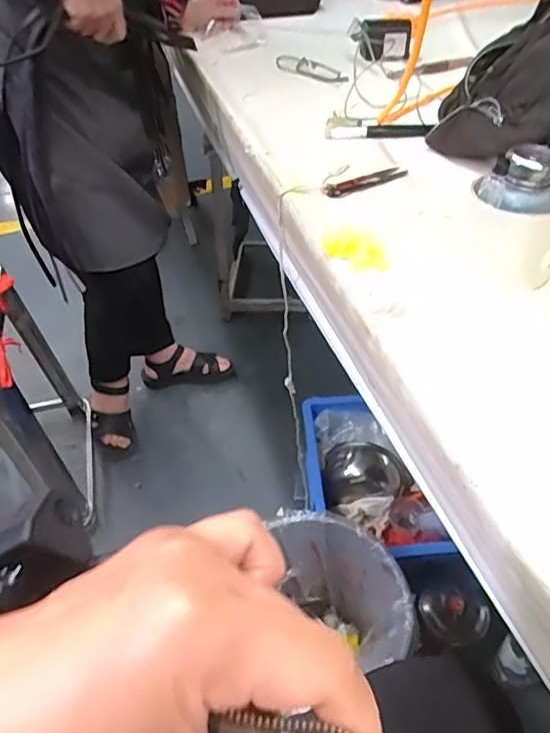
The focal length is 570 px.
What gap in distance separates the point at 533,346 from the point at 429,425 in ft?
0.38

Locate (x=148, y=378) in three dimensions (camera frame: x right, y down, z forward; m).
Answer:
(-0.326, 0.032, 1.481)

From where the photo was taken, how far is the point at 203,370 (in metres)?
1.48

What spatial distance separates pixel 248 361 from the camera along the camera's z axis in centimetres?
147.5

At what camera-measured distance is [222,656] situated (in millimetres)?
143

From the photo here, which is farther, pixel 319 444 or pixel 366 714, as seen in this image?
pixel 319 444

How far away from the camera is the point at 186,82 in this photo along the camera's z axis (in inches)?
54.62

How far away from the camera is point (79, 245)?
3.266ft

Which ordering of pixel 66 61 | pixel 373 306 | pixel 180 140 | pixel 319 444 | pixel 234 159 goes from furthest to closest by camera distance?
pixel 180 140
pixel 319 444
pixel 234 159
pixel 66 61
pixel 373 306

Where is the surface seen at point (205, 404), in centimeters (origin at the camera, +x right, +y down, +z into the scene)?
(-18.1, 10.0, 149.7)

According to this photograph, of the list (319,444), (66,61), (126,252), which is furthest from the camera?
(319,444)

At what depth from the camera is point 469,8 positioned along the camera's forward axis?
3.580ft

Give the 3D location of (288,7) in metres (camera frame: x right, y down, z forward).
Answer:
(0.027, -0.720, 1.151)

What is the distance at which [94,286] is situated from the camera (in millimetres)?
1031

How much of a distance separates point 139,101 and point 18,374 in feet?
2.23

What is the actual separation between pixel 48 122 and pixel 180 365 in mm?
774

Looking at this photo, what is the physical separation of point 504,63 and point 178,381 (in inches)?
41.14

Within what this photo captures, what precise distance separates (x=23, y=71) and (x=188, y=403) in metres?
0.90

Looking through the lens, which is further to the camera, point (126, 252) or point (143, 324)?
point (143, 324)

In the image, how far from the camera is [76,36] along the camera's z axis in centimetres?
74.8

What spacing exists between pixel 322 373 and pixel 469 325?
929 mm

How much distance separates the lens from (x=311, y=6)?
1195 millimetres

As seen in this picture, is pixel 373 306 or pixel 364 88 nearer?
pixel 373 306
